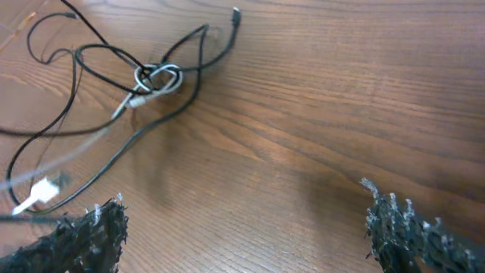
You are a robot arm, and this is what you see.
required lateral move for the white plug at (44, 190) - Left
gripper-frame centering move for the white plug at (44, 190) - Left by 0.270 m, then down by 0.136 m
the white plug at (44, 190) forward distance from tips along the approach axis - 0.198 m
